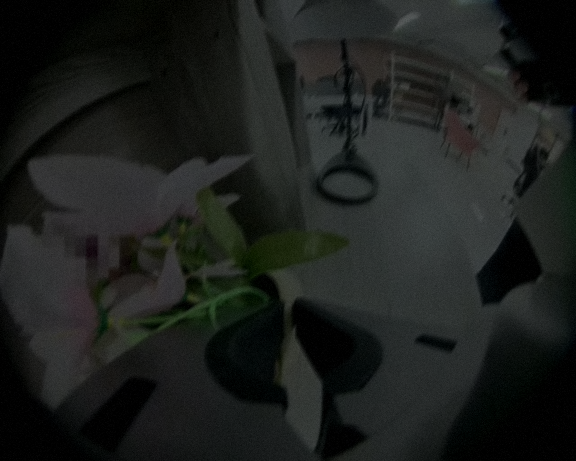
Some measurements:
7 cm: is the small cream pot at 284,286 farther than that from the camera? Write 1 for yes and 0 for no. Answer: 1
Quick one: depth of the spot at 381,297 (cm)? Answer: 15.9 cm
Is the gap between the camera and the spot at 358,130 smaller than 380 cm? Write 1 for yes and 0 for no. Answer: 1
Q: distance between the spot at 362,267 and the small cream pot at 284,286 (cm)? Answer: 14.1 cm
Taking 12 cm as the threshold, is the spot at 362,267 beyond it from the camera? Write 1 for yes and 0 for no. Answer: 1
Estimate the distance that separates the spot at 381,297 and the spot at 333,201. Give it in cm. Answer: 20.3 cm
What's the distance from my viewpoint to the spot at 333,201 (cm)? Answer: 28.0 cm
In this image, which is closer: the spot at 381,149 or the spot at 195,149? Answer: the spot at 195,149
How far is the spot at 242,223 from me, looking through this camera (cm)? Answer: 23.9 cm
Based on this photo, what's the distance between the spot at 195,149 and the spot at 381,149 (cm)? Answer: 243.6 cm
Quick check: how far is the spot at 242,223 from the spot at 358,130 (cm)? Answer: 290.3 cm
